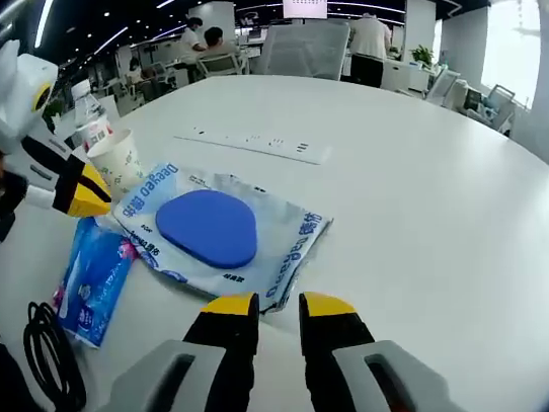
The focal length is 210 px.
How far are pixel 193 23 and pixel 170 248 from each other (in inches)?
184.82

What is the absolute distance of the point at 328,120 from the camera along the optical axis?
0.399m

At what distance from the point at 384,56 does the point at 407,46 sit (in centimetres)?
275.4

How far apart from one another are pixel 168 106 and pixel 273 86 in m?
0.356

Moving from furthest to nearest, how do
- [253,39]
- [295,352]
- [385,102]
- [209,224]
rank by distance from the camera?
[253,39]
[385,102]
[209,224]
[295,352]

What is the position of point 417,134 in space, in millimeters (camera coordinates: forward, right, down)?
(365, 307, -151)

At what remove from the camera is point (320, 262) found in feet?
0.588

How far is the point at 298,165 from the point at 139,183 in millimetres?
211

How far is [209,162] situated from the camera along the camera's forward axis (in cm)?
30.4

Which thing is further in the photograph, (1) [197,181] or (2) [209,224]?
(1) [197,181]

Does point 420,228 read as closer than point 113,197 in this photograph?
Yes

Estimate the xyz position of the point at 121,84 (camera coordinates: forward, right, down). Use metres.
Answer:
(3.512, -3.681, -2.869)

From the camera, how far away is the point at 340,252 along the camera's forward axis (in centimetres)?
18.5

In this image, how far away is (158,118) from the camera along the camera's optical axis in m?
0.494

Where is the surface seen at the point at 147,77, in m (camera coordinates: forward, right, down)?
(3.379, -2.735, -2.735)

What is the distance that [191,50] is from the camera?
257.9 centimetres

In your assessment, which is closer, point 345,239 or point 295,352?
point 295,352

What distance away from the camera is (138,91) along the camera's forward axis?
11.033ft

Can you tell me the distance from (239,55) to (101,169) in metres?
2.789

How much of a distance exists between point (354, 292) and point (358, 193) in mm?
123

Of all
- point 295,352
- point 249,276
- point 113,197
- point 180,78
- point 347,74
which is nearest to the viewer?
point 295,352

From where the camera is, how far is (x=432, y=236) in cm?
18.5

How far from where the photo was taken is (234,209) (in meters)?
0.206
